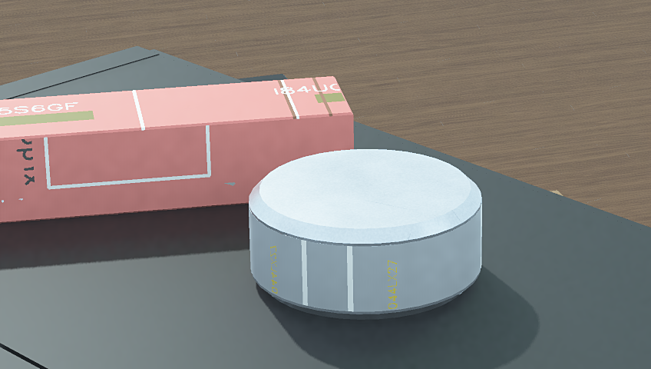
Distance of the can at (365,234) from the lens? Depth: 803 millimeters.
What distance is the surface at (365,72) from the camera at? That's 4509 millimeters.
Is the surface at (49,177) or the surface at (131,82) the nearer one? That's the surface at (49,177).
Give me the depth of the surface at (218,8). Maybe 4909 millimeters.
